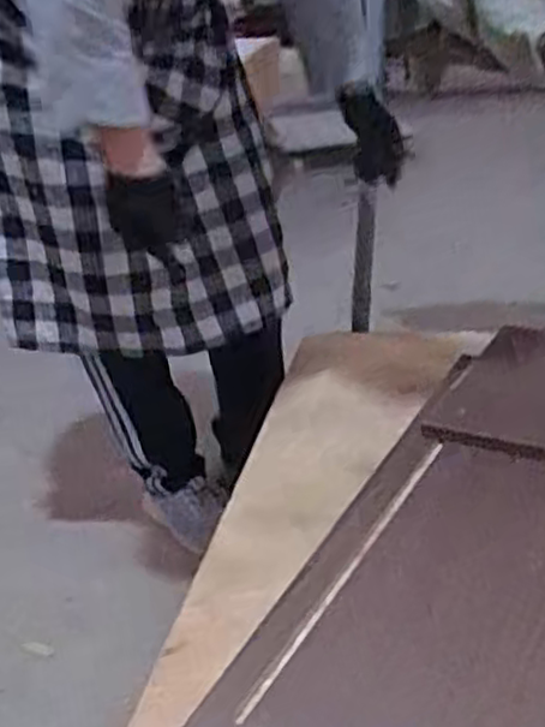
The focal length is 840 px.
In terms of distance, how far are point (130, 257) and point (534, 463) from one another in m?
0.591

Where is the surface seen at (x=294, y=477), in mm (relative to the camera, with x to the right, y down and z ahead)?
(29, 147, 1072)

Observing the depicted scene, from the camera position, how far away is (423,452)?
3.206ft

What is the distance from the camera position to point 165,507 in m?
1.353

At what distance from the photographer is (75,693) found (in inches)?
41.56

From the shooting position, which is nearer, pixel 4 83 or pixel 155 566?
pixel 4 83

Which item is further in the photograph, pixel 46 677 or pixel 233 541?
pixel 46 677

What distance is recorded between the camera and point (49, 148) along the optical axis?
1.098m

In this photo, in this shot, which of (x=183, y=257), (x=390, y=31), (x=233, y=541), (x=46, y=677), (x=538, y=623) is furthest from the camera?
(x=390, y=31)

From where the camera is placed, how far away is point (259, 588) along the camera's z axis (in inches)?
35.52

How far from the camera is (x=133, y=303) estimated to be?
1.187 m

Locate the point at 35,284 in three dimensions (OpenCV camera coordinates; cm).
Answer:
(-32.4, -10.6, 118.8)

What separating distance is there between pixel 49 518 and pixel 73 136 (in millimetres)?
669

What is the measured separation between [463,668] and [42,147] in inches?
32.33

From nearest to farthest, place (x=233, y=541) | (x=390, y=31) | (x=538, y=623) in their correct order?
(x=538, y=623), (x=233, y=541), (x=390, y=31)

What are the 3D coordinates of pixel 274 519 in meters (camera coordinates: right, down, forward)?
(0.002, 0.188, 0.998)

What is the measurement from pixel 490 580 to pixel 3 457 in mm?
1105

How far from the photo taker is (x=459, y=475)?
3.024ft

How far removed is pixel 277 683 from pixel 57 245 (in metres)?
0.718

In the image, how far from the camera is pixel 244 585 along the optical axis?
2.945 ft

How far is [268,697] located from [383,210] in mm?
2154

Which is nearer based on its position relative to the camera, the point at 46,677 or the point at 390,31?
the point at 46,677

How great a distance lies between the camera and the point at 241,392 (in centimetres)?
145.3
